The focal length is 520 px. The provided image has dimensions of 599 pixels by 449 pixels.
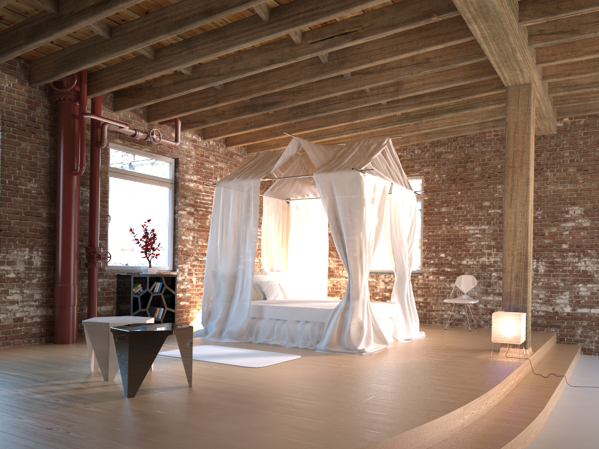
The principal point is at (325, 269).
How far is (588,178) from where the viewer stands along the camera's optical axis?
7938mm

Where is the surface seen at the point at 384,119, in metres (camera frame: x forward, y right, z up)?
(8.30, 0.95, 2.41)

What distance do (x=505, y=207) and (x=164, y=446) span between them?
15.4ft

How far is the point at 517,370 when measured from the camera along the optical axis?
5.14 m

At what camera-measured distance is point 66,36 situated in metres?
5.54

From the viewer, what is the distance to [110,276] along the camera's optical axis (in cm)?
715

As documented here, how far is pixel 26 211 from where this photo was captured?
612 centimetres

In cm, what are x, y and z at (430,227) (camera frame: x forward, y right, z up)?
(918, 188, 74)

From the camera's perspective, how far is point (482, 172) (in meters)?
8.73

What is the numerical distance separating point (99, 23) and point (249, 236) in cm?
286

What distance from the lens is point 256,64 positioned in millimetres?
5917

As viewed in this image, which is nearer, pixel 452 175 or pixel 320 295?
pixel 320 295

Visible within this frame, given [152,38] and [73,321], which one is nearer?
[152,38]

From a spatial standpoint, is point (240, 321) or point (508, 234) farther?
point (240, 321)

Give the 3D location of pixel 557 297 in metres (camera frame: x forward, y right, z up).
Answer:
(8.14, 3.66, -0.45)

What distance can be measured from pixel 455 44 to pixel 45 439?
560 centimetres

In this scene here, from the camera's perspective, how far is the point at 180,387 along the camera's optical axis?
411cm

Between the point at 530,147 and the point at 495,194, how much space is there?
278 cm

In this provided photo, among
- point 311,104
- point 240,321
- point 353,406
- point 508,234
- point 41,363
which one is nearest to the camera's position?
point 353,406

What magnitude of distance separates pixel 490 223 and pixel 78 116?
636cm

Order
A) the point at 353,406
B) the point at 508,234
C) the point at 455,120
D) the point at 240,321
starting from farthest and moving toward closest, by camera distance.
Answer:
the point at 455,120 → the point at 240,321 → the point at 508,234 → the point at 353,406

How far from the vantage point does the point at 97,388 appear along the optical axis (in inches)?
159

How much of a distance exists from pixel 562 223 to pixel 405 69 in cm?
374
